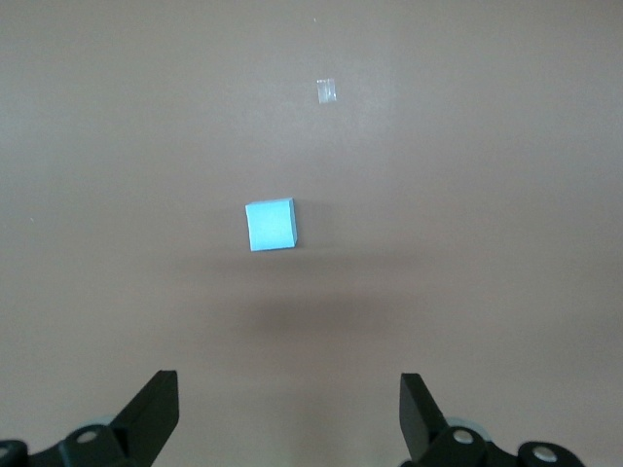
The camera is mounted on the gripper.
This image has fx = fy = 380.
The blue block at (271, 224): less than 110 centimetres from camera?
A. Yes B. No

A.

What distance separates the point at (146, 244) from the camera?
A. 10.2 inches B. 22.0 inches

B.

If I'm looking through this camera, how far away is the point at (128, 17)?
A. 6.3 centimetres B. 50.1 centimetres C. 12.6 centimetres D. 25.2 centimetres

B.

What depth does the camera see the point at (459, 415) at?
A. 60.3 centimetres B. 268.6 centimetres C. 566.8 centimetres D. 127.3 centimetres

A.

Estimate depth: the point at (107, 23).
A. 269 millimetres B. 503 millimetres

B.

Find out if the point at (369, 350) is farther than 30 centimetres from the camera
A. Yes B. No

A.

